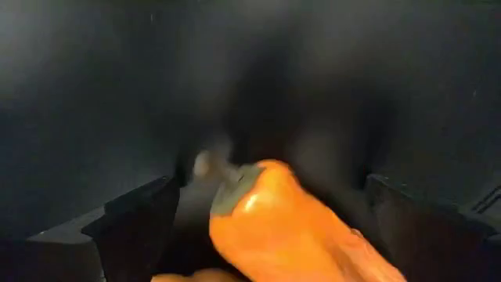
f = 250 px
**Question:** Estimate the distance from the camera to the carrot located at (290, 227). Give it in mm. Tell me briefly.
**Answer:** Maybe 90 millimeters.

**Question:** side-to-side offset of the carrot located at (290, 227) from fingertips
Give it in mm. Tell me briefly.
**Answer:** About 3 millimeters right, I think.

